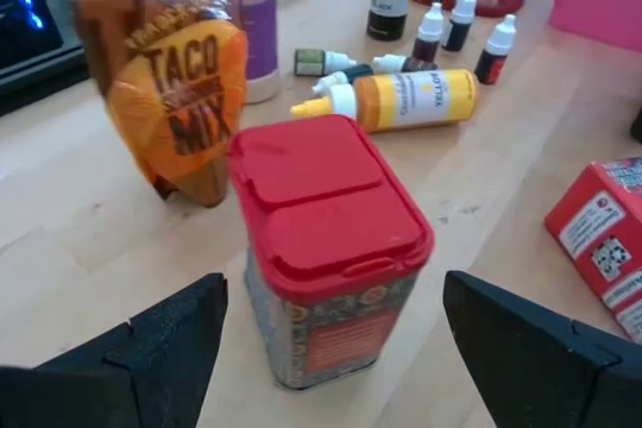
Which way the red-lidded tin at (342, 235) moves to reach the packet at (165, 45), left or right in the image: left.
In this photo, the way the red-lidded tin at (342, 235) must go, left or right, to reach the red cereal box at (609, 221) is right.
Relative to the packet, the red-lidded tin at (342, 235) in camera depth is closer.
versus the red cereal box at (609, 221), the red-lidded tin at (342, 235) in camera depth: closer
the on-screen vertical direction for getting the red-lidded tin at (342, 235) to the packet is up
